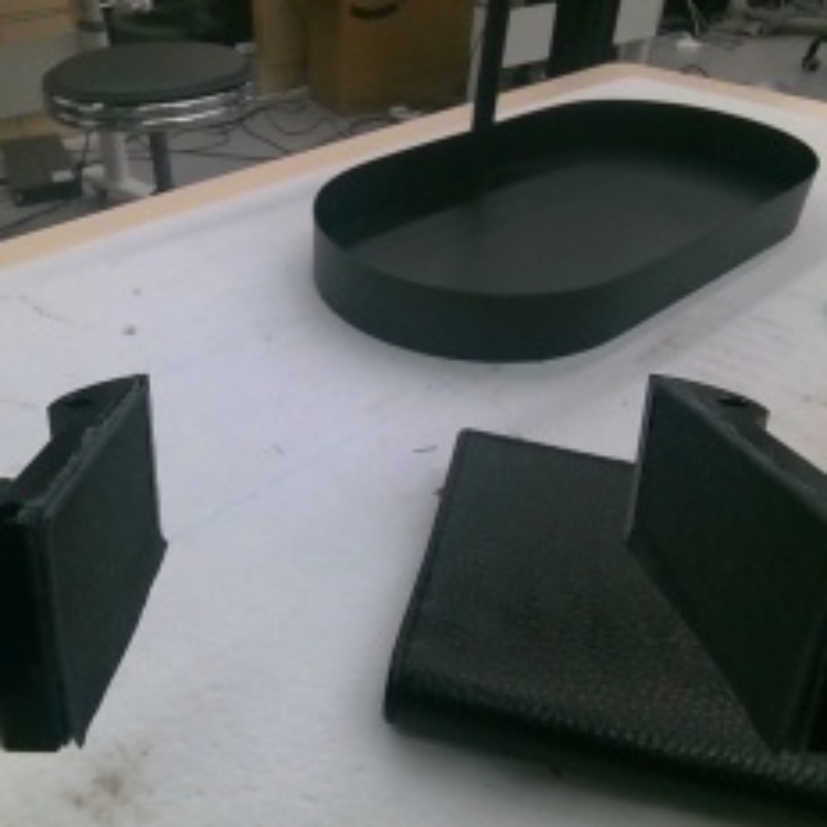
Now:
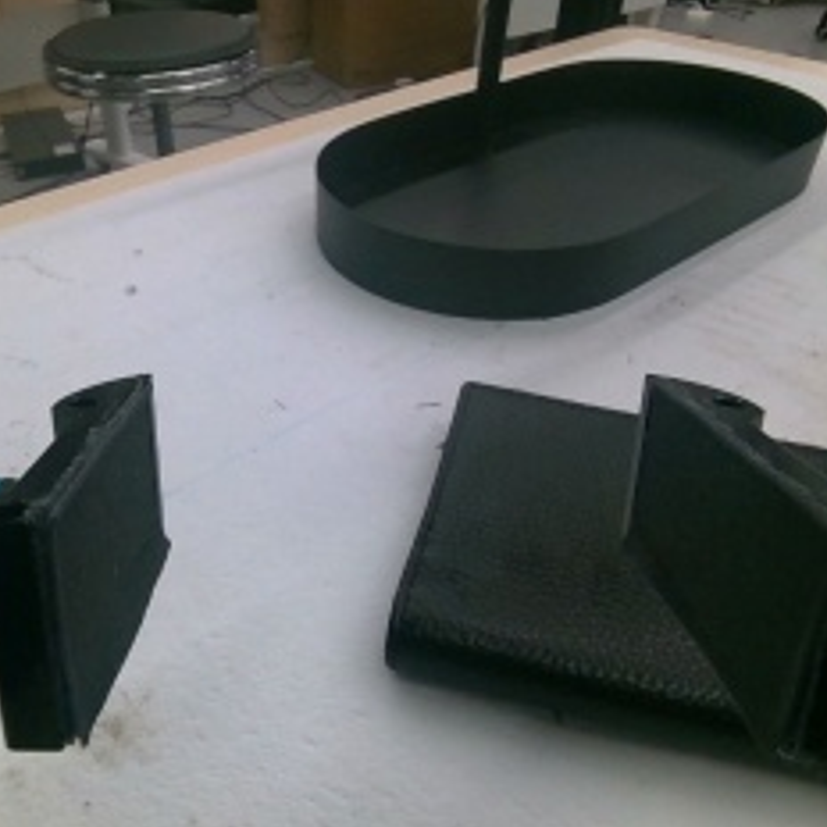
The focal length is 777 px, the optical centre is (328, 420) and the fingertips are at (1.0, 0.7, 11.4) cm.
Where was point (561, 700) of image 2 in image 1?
[560, 757]
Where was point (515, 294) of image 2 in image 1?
[510, 335]
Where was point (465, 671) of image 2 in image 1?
[463, 727]
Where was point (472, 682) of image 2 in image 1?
[470, 738]
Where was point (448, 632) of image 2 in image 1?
[446, 688]
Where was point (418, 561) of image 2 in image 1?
[416, 614]
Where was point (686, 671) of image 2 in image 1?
[682, 728]
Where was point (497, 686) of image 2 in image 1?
[495, 742]
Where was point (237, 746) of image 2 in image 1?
[235, 803]
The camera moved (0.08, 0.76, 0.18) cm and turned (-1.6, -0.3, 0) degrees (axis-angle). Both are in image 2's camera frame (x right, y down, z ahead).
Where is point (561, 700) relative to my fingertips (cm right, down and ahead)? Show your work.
Match in image 1: (560, 757)
Lens distortion: small
With the camera's turn undone = (560, 757) rotated by (1.6, 0.3, 0) degrees = (562, 732)
Disparity in y = 732 - 700 = 32 px
Pixels from centre = 732 - 420 = 312 px
Depth = (focal length * move down - pixels from centre * move ahead) / disparity = (777 * 0.76 - 312 * 0.18) / 32 = (590.52 - 56.16) / 32 = 534.36 / 32 = 16.7 cm
Right of the camera = (x - centre x) * depth / focal length = (561 - 328) * 16.7 / 777 = 5.0 cm
Down from the camera = (y - centre y) * depth / focal length = (700 - 420) * 16.7 / 777 = 6.0 cm
Offset = (right, down, depth) - fingertips = (5.0, 6.0, 16.7) - (1.0, 0.7, 11.4) = (4.0, 5.3, 5.3) cm
Between the fingers? no
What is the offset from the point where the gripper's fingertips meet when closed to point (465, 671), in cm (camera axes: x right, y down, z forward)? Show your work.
Match in image 1: (463, 727)
Lens distortion: small
With the camera's turn undone = (463, 727) rotated by (1.6, 0.3, 0) degrees = (466, 702)
Disparity in y = 702 - 671 = 31 px
Pixels from centre = 702 - 420 = 282 px
Depth = (focal length * move down - pixels from centre * move ahead) / disparity = (777 * 0.76 - 282 * 0.18) / 31 = (590.52 - 50.76) / 31 = 539.76 / 31 = 17.4 cm
Right of the camera = (x - centre x) * depth / focal length = (465 - 328) * 17.4 / 777 = 3.1 cm
Down from the camera = (y - centre y) * depth / focal length = (671 - 420) * 17.4 / 777 = 5.6 cm
Offset = (right, down, depth) - fingertips = (3.1, 5.6, 17.4) - (1.0, 0.7, 11.4) = (2.1, 4.9, 6.0) cm
Between the fingers? no
